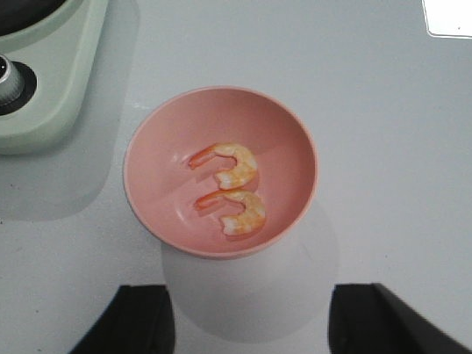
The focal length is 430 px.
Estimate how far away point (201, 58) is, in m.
0.41
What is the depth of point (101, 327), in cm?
9.5
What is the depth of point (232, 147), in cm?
35.6
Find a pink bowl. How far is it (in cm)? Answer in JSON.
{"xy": [202, 118], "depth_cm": 34.0}
